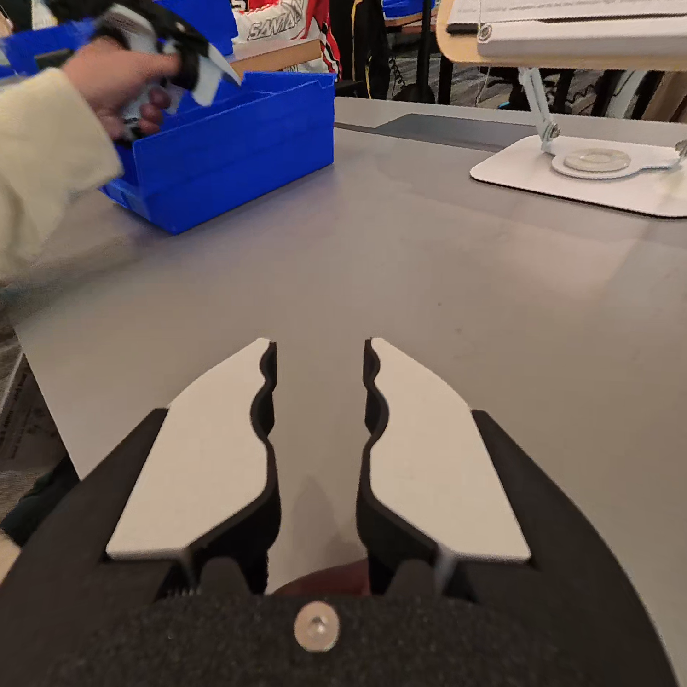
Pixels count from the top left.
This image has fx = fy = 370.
Find the distance between the bare grey table at x=478, y=292 and the camera. I need it in inches. Number only. 12.0
Find the distance between pixel x=407, y=285 and the bare grey table at x=478, y=292. I need it in inches. Number only. 2.2
Work out which of pixel x=614, y=508 and pixel x=539, y=310 is closer to the camera. pixel x=614, y=508
Check the photo: how much farther is pixel x=407, y=285 than pixel x=215, y=524 (inches)? Number only. 10.2
How much more distant than pixel x=378, y=38 is pixel x=392, y=46 (inches)? Number only. 87.3
Where along the depth axis is pixel x=238, y=97, counting from the camera (inches)? Number only. 24.1
